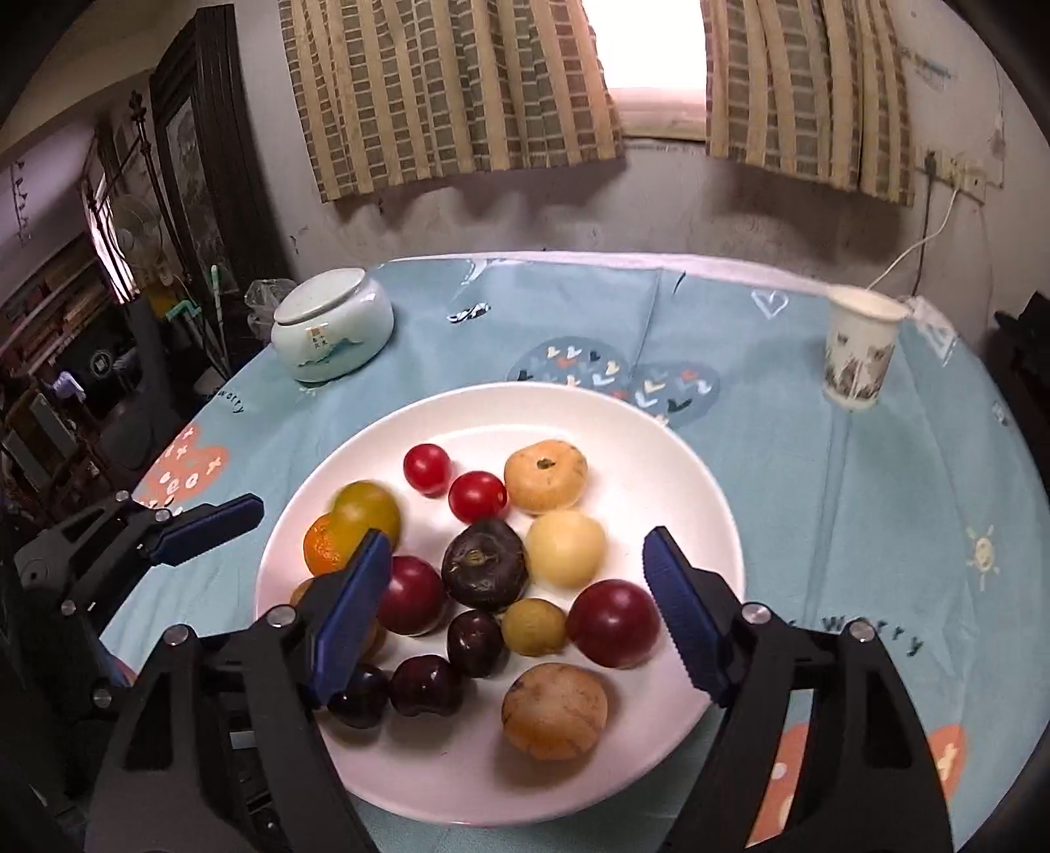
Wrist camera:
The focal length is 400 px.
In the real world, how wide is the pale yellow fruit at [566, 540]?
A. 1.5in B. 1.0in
A.
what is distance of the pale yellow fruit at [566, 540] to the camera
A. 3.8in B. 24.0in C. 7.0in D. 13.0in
C.
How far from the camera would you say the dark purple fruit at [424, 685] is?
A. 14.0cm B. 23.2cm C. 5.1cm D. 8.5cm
A.
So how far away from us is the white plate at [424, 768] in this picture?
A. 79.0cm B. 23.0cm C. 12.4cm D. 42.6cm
C.
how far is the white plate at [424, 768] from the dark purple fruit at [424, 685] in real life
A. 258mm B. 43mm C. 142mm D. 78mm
B.
